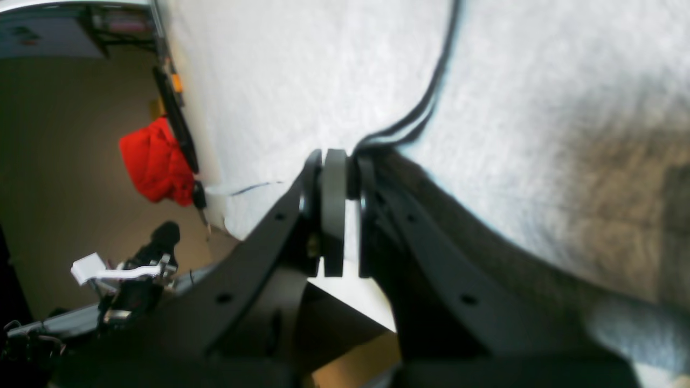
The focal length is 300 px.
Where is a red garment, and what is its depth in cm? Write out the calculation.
Location: (159, 170)
Edges: (139, 129), (173, 200)
Size in pixels = sqrt((173 - 139)**2 + (200 - 129)**2) = 79 px
Real size ~ 48.9 cm
Depth = focal length * real size / size in pixels = 300 * 48.9 / 79 = 185.7 cm
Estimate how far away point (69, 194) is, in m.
2.634
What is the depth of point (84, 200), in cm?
267.5
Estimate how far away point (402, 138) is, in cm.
10.9
